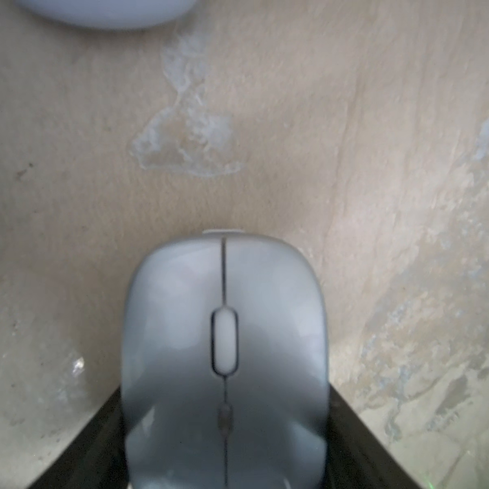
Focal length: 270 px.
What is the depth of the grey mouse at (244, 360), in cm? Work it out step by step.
Real span ≈ 5.2 cm
Edges: (122, 360), (327, 360)
Apparent span = 327 - 122 = 205 px
Depth = focal length * real span / apparent span = 270 * 5.2 / 205 = 6.8 cm
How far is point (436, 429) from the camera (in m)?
0.13
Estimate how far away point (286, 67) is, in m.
0.07
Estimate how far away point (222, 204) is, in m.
0.08
